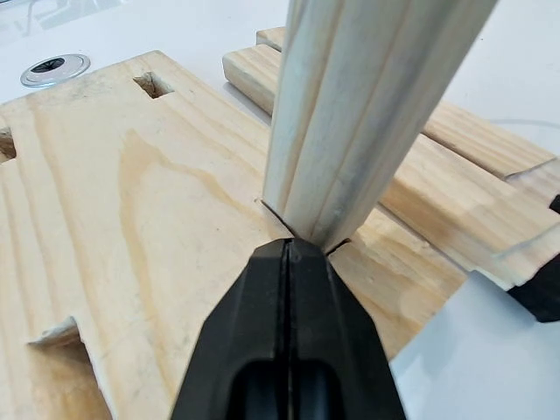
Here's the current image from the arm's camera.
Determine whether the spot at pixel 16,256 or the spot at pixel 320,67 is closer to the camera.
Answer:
spot at pixel 320,67
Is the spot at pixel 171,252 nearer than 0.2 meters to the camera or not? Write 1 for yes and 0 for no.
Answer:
1
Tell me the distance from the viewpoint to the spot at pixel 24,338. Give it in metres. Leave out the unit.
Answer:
0.078
